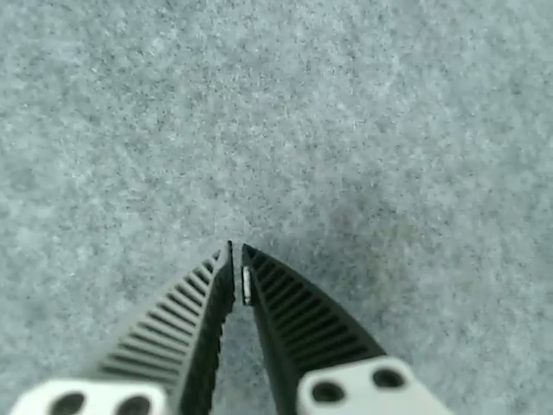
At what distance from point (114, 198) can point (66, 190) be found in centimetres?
1.6

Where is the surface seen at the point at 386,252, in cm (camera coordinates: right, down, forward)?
(4.7, 1.7, 16.2)

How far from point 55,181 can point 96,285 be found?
0.04m

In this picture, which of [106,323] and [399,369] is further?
[106,323]

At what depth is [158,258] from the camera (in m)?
0.14

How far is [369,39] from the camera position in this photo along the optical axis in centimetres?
16.6

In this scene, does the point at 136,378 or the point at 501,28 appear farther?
the point at 501,28

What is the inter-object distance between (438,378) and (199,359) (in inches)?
4.72

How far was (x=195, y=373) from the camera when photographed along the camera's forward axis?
0.271 feet

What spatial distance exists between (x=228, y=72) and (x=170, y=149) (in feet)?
0.12

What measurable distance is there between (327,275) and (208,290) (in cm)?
6.7

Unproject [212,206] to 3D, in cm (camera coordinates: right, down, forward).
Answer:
(-2.4, -0.3, 14.8)

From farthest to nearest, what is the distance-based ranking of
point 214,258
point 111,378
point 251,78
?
point 251,78, point 214,258, point 111,378

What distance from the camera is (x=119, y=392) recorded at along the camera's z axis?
0.07 m

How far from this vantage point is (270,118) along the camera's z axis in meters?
0.15

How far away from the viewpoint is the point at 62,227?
0.450 ft

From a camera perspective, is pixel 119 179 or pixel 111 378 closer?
pixel 111 378

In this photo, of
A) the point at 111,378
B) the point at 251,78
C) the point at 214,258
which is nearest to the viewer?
the point at 111,378

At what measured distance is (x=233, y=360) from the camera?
14.0cm

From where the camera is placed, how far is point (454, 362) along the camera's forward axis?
0.542 feet

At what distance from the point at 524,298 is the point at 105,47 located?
20.1 cm

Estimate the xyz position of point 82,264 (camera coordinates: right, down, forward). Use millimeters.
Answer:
(-67, 18, 138)

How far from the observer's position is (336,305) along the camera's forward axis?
0.10m
